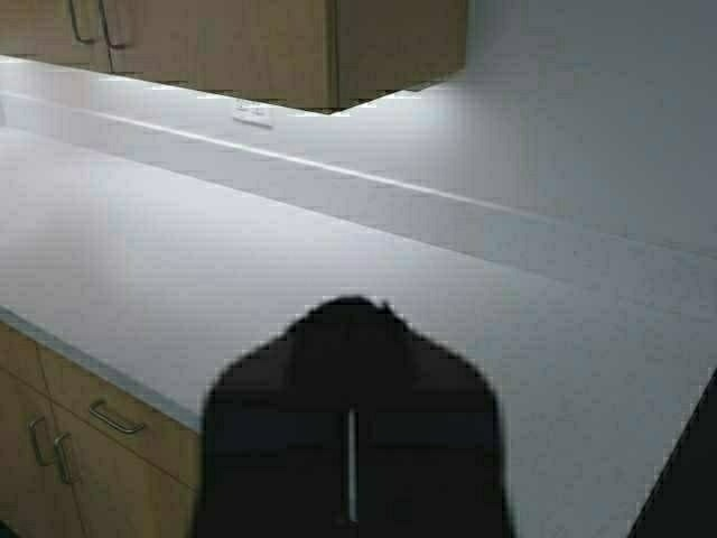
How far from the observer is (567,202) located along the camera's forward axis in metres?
1.104

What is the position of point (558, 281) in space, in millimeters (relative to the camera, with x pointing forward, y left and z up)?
(1157, -307, 14)

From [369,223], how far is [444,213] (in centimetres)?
16.3

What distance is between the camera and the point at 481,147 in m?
1.157

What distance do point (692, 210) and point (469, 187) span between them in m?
0.338

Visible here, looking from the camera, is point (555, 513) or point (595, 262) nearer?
point (555, 513)

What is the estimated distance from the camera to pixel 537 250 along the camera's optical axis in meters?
1.159

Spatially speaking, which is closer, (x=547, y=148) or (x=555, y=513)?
(x=555, y=513)

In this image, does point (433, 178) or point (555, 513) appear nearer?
point (555, 513)

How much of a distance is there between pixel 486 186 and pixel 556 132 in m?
0.144

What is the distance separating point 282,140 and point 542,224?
21.04 inches

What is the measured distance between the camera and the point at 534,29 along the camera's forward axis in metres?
1.044

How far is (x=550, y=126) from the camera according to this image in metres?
1.078

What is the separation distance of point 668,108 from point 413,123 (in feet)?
1.305

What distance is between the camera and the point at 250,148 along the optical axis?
4.835 feet

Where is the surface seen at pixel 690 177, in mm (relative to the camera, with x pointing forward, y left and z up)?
(989, -438, 151)

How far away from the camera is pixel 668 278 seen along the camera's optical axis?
1.050 metres

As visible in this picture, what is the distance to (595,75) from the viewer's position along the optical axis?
1.016 metres

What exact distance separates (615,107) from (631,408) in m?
0.416

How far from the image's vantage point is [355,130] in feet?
4.237

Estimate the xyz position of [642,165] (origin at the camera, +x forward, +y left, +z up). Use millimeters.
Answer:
(1020, -386, 172)
